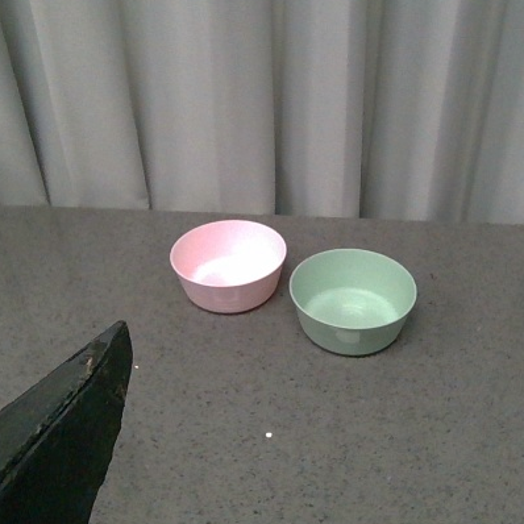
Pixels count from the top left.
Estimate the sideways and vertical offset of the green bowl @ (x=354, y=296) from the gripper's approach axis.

It's 0.054m to the right and 0.273m down.

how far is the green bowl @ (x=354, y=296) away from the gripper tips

It measures 0.450m.

